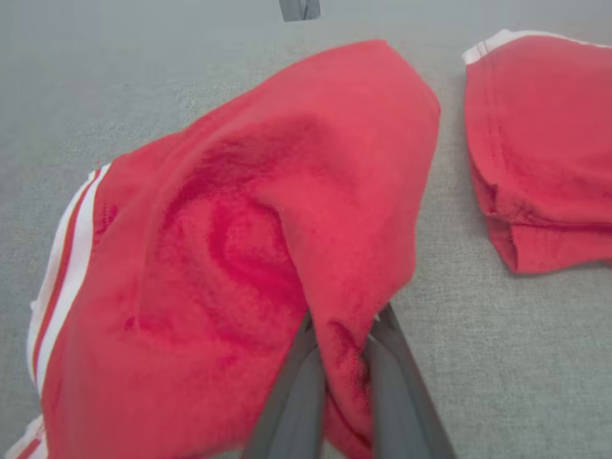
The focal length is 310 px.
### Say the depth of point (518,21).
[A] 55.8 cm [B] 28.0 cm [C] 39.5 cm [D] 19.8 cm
[B]

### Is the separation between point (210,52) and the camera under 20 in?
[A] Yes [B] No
[A]

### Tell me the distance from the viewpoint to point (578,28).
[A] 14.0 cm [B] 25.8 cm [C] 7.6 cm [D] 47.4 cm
[B]

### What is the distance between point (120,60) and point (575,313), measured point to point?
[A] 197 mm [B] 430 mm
[B]

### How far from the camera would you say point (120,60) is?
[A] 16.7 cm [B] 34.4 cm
[B]

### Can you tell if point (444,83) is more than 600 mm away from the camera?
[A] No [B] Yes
[A]

